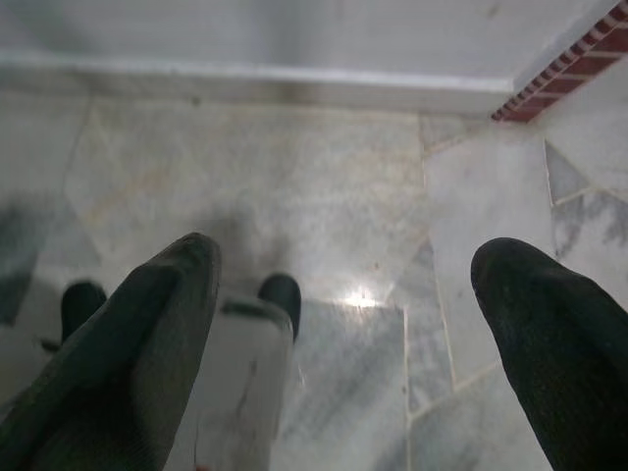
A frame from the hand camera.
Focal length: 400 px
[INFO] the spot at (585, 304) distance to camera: 67 millimetres
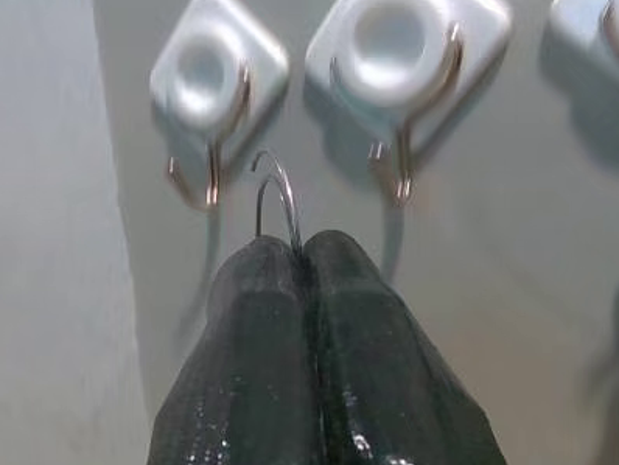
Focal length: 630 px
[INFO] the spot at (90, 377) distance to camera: 250 millimetres
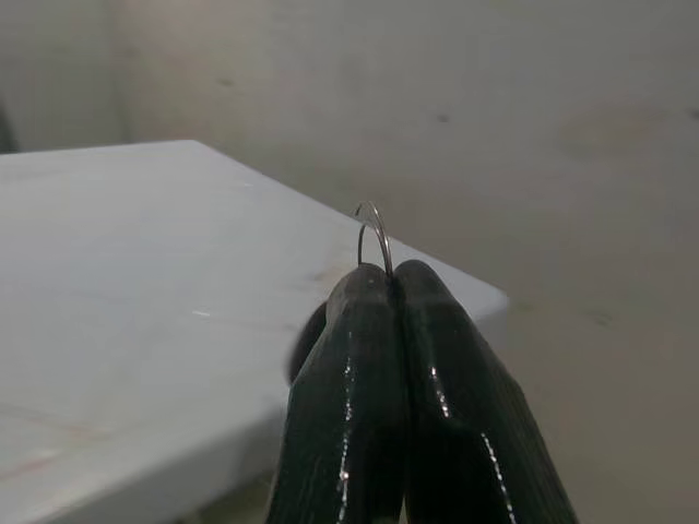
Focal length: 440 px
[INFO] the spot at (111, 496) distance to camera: 191 millimetres
